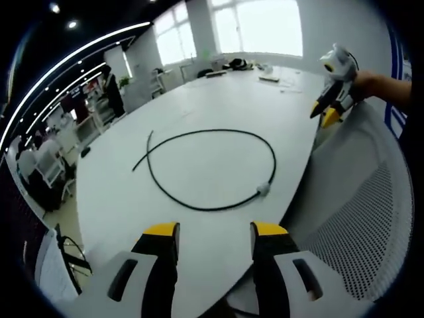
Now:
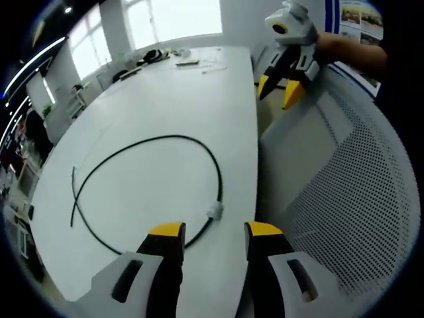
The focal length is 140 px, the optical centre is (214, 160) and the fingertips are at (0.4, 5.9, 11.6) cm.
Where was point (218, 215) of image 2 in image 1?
[265, 192]
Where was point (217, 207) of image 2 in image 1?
[266, 186]
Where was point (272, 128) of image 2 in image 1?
[322, 147]
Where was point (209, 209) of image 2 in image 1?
[260, 184]
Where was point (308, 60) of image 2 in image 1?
[344, 94]
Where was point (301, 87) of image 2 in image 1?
[337, 114]
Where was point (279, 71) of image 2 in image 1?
[327, 100]
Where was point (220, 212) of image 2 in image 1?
[267, 191]
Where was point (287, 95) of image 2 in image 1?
[325, 118]
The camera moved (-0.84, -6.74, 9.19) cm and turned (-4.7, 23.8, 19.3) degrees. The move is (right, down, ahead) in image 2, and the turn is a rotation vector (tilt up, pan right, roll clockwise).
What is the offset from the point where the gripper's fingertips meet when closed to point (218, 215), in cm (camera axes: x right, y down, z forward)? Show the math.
In image 1: (265, 192)
Lens distortion: small
With the camera's turn undone = (265, 192) rotated by (4.7, -23.8, -19.3) degrees = (211, 171)
Parallax in y = 171 - 215 = -44 px
Pixels from centre = 171 - 160 = 11 px
Depth = (focal length * move down - pixels from centre * move ahead) / parallax = (140 * (-6.74) - 11 * 9.19) / (-44) = (-943.6 - 101.09) / (-44) = -1044.69 / (-44) = 23.7 cm
Right of the camera: about 0.7 cm
Down from the camera: about 9.9 cm
From the fingertips = (right, down, depth) - fingertips = (0.7, 9.9, 23.7) - (0.4, 5.9, 11.6) = (0.3, 4.0, 12.1) cm
Between the fingers? no
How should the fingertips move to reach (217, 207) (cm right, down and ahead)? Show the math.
In image 1: (266, 186)
Lens distortion: small
With the camera's turn undone = (266, 186) rotated by (4.7, -23.8, -19.3) degrees = (210, 165)
Parallax in y = 165 - 207 = -42 px
Pixels from centre = 165 - 160 = 5 px
Depth = (focal length * move down - pixels from centre * move ahead) / parallax = (140 * (-6.74) - 5 * 9.19) / (-42) = (-943.6 - 45.95) / (-42) = -989.55 / (-42) = 23.6 cm
Right of the camera: about 0.6 cm
Down from the camera: about 8.4 cm
From the fingertips = (right, down, depth) - fingertips = (0.6, 8.4, 23.6) - (0.4, 5.9, 11.6) = (0.2, 2.5, 12.0) cm
Between the fingers? no
